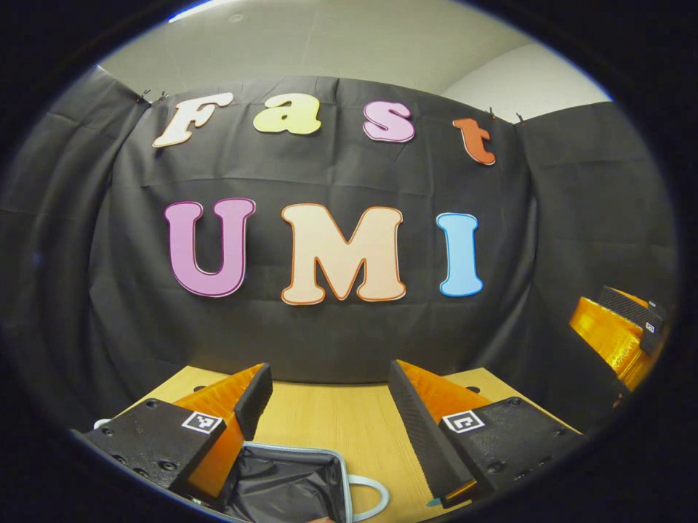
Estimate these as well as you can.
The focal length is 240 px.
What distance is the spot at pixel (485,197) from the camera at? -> It's 68.0 centimetres away.
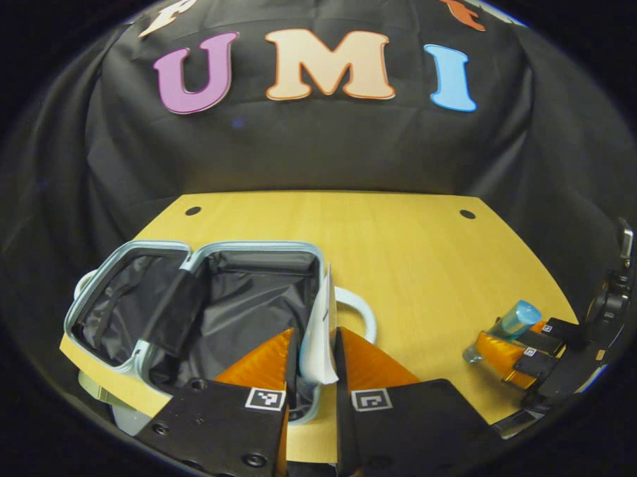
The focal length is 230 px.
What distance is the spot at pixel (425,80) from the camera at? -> It's 42.3 centimetres away.
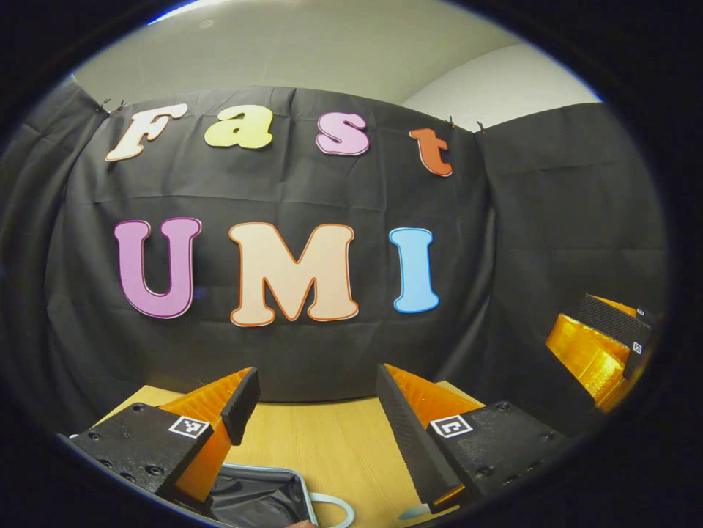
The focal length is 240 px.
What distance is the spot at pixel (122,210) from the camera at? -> It's 38.9 centimetres away.
